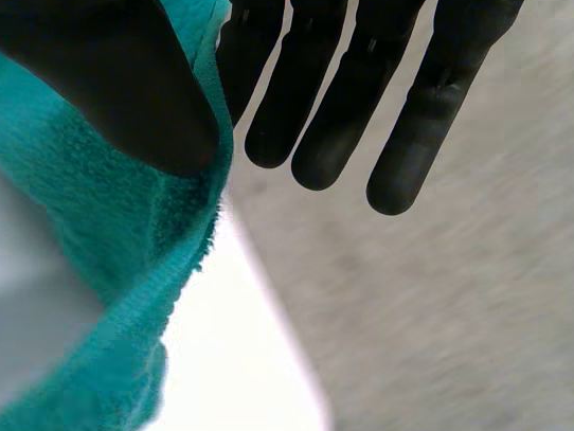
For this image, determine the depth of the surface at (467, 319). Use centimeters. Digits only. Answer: 66.0
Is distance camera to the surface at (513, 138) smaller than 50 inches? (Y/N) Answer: Y
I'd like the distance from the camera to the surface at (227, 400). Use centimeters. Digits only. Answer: 53.4
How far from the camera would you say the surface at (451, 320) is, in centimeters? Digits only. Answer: 66.9
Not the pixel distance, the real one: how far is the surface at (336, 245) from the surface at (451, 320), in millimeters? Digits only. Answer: 212
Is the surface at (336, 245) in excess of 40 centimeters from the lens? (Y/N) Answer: Y
